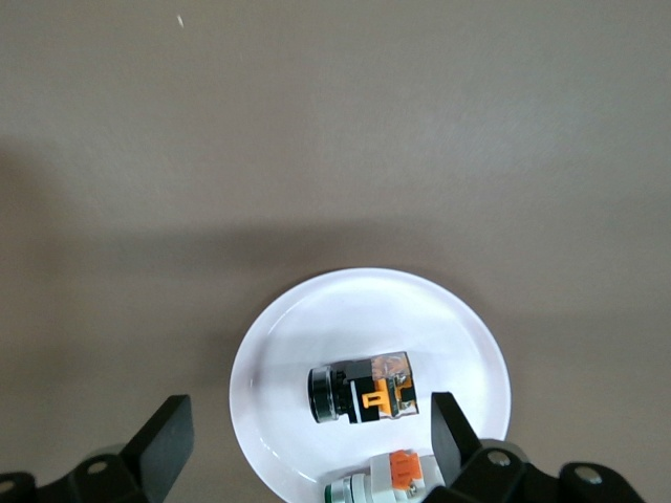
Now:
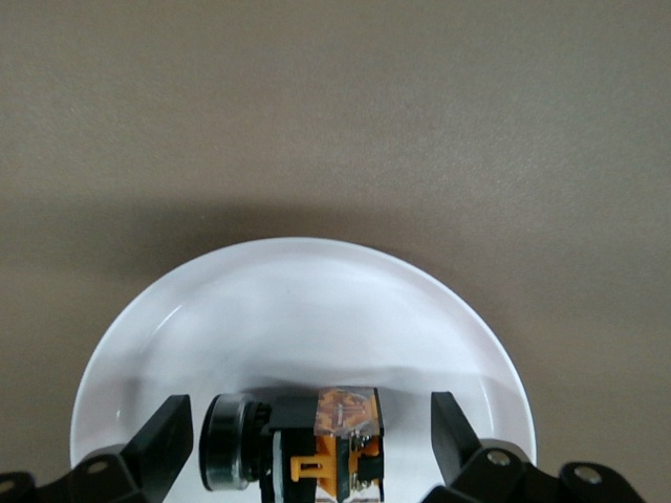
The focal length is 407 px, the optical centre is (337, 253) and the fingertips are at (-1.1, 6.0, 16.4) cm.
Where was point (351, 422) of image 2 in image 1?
[393, 371]
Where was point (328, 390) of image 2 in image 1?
[376, 357]
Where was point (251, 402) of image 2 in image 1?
[332, 371]
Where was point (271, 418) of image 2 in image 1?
[346, 375]
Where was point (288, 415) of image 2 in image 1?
[356, 372]
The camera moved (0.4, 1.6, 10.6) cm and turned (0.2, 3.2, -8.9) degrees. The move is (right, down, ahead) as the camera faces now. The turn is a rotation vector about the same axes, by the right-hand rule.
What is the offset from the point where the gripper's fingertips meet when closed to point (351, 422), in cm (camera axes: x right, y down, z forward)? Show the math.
Match in image 1: (393, 371)
Lens distortion: small
Without the rotation = (393, 371) rotated by (-0.2, -3.2, 8.9) degrees = (351, 377)
Disparity in y = 377 - 422 = -45 px
Pixels from centre = 377 - 253 = 124 px
Depth = (focal length * move down - pixels from centre * move ahead) / disparity = (407 * 1.6 - 124 * 10.6) / (-45) = (651.2 - 1314.4) / (-45) = -663.2 / (-45) = 14.7 cm
Right of the camera = (x - centre x) * depth / focal length = (351 - 337) * 14.7 / 407 = 0.5 cm
Down from the camera = (y - centre y) * depth / focal length = (422 - 253) * 14.7 / 407 = 6.1 cm
From the fingertips = (right, down, depth) - fingertips = (0.5, 6.1, 14.7) - (-1.1, 6.0, 16.4) = (1.6, 0.1, -1.7) cm
Would closing now pinch that exact spot? yes
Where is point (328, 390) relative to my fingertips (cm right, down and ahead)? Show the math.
Match in image 1: (376, 357)
Lens distortion: small
Without the rotation = (376, 357) rotated by (-0.2, -3.2, 8.9) degrees = (337, 361)
Disparity in y = 361 - 390 = -29 px
Pixels from centre = 361 - 253 = 108 px
Depth = (focal length * move down - pixels from centre * move ahead) / disparity = (407 * 1.6 - 108 * 10.6) / (-29) = (651.2 - 1144.8) / (-29) = -493.6 / (-29) = 17.0 cm
Right of the camera = (x - centre x) * depth / focal length = (328 - 337) * 17.0 / 407 = -0.4 cm
Down from the camera = (y - centre y) * depth / focal length = (390 - 253) * 17.0 / 407 = 5.7 cm
From the fingertips = (right, down, depth) - fingertips = (-0.4, 5.7, 17.0) - (-1.1, 6.0, 16.4) = (0.7, -0.3, 0.6) cm
Would closing now pinch that exact spot? maybe
